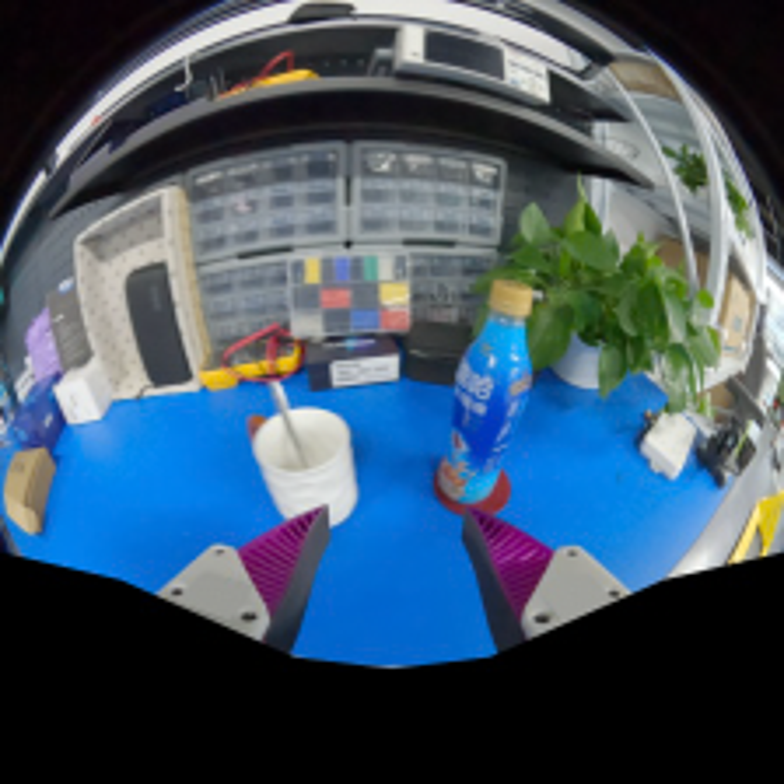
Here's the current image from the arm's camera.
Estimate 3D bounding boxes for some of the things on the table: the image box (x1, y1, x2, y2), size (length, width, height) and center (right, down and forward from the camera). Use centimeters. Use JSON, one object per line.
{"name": "white mug", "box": [248, 406, 357, 525], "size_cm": [11.3, 8.6, 9.7], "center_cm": [-8.6, 7.0, 28.4]}

